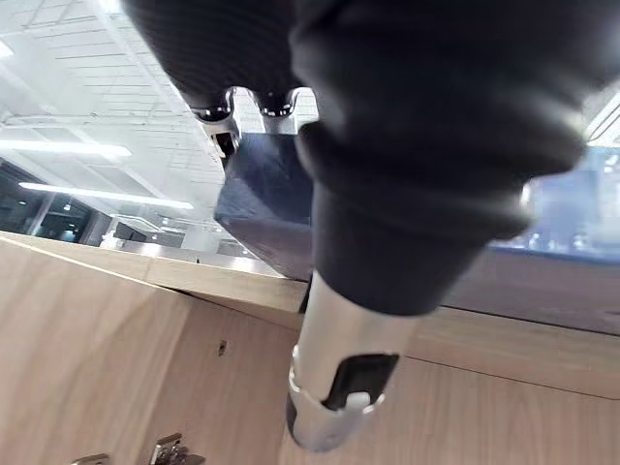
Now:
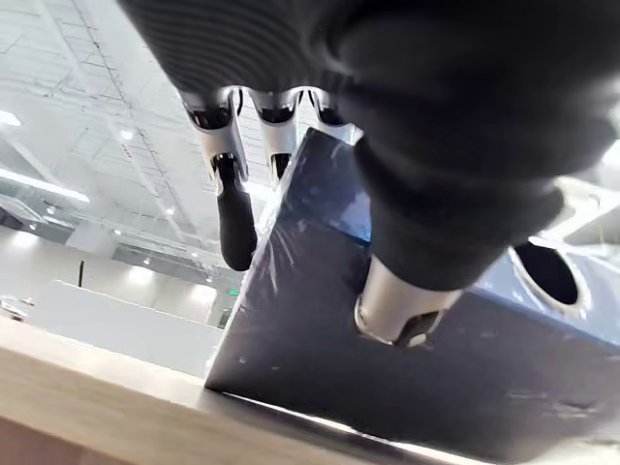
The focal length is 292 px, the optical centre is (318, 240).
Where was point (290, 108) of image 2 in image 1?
on the gripper
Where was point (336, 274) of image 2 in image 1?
moved
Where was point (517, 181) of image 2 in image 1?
on the gripper
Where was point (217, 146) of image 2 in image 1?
moved
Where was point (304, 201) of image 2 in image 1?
moved
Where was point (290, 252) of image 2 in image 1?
moved
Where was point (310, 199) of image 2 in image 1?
moved
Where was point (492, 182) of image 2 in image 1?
on the gripper
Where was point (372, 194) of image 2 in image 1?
on the gripper
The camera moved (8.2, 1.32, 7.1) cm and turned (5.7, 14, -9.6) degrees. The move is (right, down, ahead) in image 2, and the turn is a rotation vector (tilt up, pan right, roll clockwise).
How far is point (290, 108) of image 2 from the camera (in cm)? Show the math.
Same point in image 1: it moves with the camera, so can't triangulate
Estimated depth ≈ 13.6 cm
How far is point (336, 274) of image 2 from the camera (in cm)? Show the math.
Same point in image 1: it moved, so can't triangulate
Estimated depth ≈ 8.7 cm
